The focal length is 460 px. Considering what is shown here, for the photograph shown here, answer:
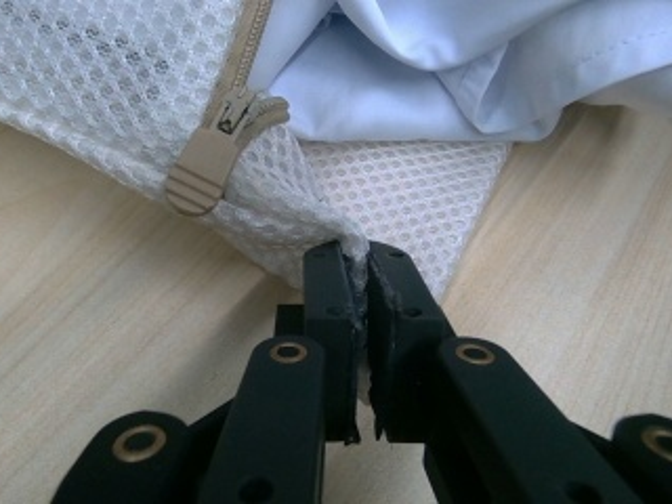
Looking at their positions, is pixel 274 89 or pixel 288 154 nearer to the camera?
pixel 288 154

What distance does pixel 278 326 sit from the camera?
0.280 ft

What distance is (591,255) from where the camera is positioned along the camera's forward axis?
5.38 inches

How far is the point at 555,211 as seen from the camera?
0.464ft

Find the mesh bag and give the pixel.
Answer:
(68,85)

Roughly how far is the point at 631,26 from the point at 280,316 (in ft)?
0.366

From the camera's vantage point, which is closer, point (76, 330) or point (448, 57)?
point (76, 330)

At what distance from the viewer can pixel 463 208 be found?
13.5cm

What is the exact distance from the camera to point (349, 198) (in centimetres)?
12.4

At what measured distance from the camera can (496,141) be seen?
14.6 centimetres

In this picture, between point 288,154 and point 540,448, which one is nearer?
point 540,448

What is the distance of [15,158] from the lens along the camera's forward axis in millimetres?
124

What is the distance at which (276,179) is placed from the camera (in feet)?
0.320

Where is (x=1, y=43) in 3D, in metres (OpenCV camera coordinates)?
(-0.087, -0.054, 0.113)

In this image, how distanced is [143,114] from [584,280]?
127mm

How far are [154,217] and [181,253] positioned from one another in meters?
0.013

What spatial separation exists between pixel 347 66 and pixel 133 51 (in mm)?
62

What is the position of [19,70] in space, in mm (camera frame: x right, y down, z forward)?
(-81, -47, 112)
